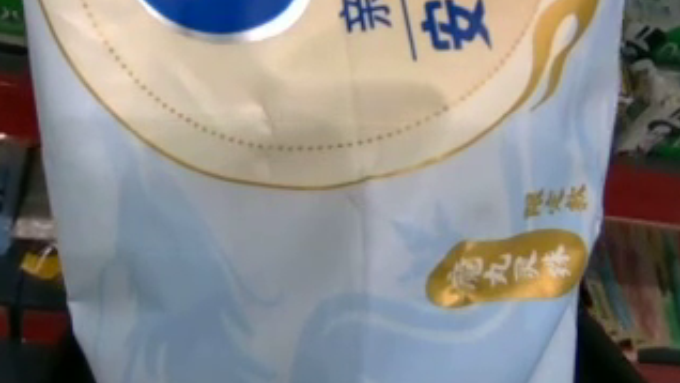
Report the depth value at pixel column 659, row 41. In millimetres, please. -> ~470 mm.
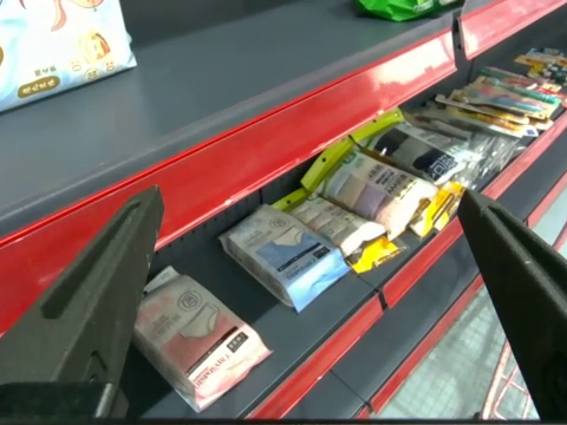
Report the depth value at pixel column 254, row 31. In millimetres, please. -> ~344 mm.
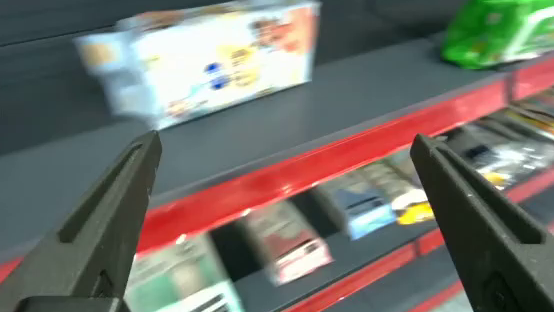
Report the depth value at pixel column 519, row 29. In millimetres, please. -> ~428 mm.
